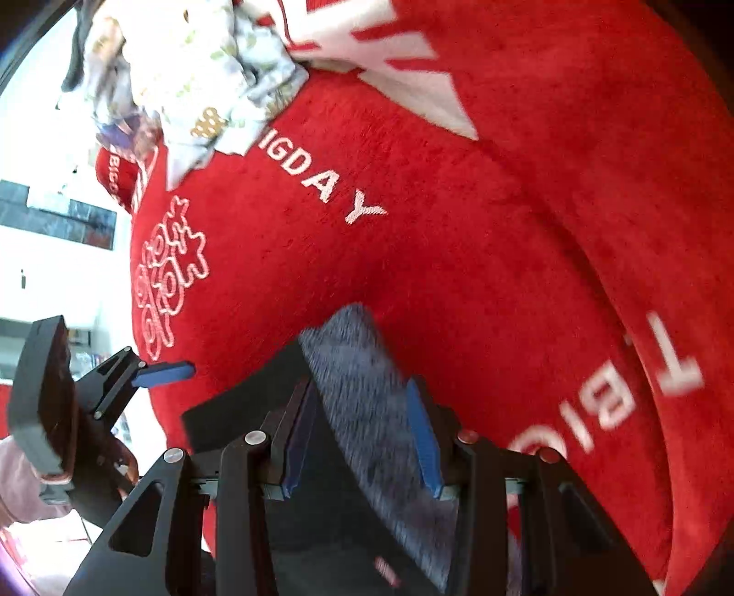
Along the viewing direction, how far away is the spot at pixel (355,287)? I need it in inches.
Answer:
about 6.8 in
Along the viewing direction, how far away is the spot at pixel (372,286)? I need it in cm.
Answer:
about 16.8 cm
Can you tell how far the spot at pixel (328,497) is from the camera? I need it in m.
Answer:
about 0.125 m
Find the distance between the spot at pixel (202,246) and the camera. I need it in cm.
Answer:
about 23.3 cm
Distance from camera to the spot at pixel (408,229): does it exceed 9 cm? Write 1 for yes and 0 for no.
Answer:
1
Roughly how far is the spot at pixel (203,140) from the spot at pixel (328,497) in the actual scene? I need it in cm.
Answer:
about 35.1 cm
